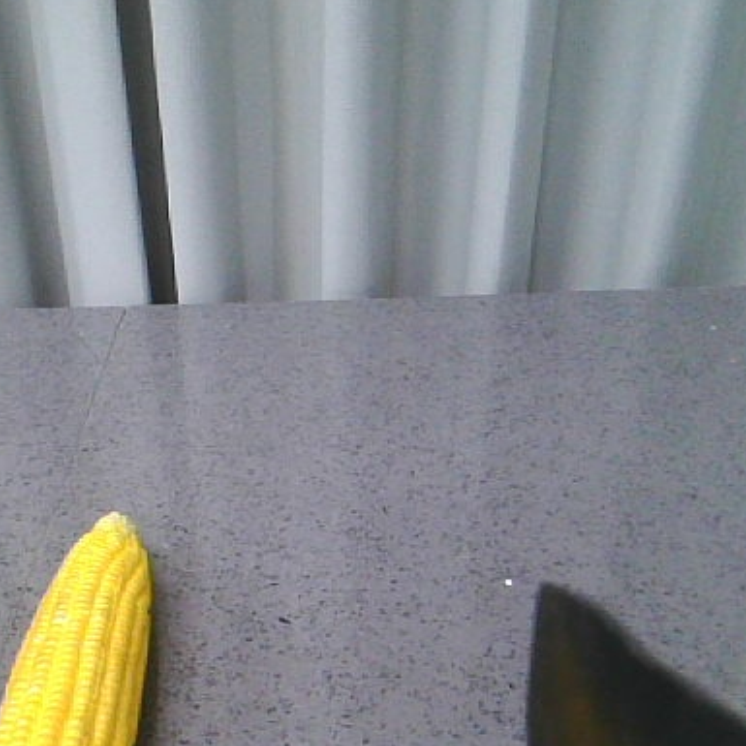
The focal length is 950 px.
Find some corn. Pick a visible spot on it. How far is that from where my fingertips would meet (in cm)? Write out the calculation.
Where the fingertips would meet: pixel (266, 694), depth ≈ 11.7 cm
Corn: pixel (64, 731), depth ≈ 32.1 cm
Ahead = object depth − fingertip depth = 32.1 − 11.7 = 20.4 cm
Right of the fingertips ≈ -6.2 cm
Down from the fingertips ≈ 6.8 cm
Straight-line distance = √(ahead² + right² + down²) = √(20.4² + (-6.2)² + 6.8²) = 22.4 cm
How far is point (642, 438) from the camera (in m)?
0.55
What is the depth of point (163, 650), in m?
0.42
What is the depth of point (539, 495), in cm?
50.4
